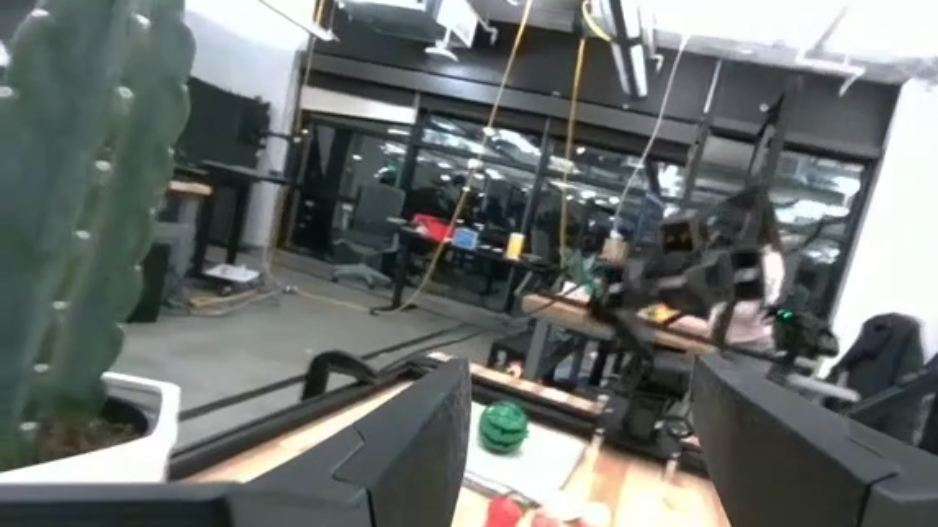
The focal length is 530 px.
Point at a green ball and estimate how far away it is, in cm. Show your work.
Location: (503, 418)
Endpoints: (503, 401), (503, 454)
Apparent span = 454 - 401 = 53 px
True span ≈ 6.1 cm
Depth = focal length · true span / apparent span = 530 · 6.1 / 53 = 61.0 cm
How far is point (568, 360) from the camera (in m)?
2.989
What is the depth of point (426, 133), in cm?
482.8
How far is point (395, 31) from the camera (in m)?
4.728
